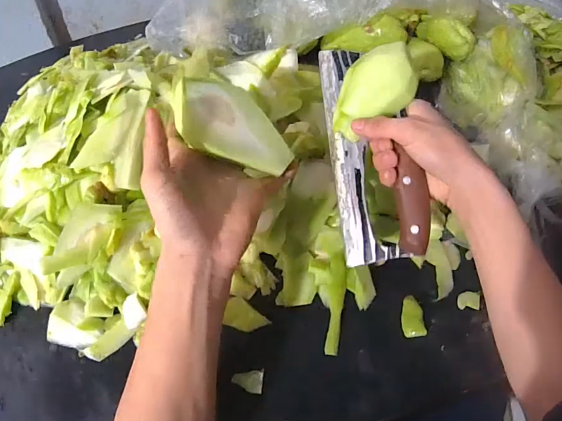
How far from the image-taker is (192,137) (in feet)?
1.002

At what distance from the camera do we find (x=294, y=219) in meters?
0.397

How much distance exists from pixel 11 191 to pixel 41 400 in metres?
0.240

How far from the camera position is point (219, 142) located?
12.25 inches

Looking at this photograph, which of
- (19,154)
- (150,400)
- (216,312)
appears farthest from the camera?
(19,154)

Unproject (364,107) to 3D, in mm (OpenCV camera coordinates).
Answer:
(79, -95, 349)

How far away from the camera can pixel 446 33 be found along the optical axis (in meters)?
0.515

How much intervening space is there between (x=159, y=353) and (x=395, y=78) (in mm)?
307

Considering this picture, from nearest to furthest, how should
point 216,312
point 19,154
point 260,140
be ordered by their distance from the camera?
point 216,312 → point 260,140 → point 19,154

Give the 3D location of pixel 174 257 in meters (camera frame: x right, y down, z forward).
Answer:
(-0.075, 0.033, 0.269)

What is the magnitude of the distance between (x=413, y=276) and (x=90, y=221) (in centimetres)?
33.6

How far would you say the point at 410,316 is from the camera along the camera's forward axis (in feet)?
1.227

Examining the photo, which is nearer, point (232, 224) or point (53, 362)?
point (232, 224)

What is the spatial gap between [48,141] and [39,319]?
198 mm

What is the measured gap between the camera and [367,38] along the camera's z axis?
533 mm

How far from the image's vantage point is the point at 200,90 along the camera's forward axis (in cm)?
31.9

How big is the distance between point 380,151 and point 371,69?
78mm

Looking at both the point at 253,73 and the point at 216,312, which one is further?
the point at 253,73

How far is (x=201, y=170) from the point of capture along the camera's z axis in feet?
1.000

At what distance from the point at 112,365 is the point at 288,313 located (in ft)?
0.604

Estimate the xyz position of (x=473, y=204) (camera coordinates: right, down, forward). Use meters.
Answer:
(0.169, -0.008, 0.312)

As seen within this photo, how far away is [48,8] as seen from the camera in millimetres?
1045
